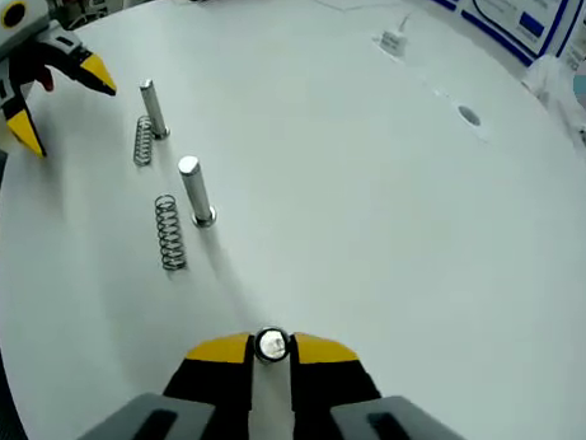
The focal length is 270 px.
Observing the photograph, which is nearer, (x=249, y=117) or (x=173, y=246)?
(x=173, y=246)

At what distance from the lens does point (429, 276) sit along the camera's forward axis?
0.598 feet

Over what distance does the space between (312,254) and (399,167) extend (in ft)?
0.404

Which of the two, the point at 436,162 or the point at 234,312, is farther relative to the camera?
the point at 436,162

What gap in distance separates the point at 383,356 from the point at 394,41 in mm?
421

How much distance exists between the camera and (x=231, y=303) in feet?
0.514

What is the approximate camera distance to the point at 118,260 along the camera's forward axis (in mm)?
157

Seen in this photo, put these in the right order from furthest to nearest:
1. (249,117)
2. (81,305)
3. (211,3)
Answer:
(211,3)
(249,117)
(81,305)

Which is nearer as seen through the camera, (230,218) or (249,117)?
(230,218)

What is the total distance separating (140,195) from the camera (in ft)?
0.601

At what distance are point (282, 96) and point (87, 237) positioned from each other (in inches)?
8.97

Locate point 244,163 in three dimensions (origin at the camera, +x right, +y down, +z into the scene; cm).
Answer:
(-3.9, -4.5, 21.0)

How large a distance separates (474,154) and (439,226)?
0.463 feet

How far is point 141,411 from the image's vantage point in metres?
0.045

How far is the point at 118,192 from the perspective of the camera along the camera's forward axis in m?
0.181

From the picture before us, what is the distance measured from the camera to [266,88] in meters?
0.264

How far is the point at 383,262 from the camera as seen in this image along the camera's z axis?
0.602 ft

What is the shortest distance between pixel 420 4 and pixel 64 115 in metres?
2.453

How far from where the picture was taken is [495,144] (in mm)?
289

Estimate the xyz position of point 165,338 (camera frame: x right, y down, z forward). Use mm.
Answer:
(-76, 74, 139)

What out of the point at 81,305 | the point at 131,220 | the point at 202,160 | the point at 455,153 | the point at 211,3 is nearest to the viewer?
the point at 81,305

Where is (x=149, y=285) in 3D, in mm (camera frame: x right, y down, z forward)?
(-92, 44, 153)

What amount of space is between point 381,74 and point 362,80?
46 millimetres
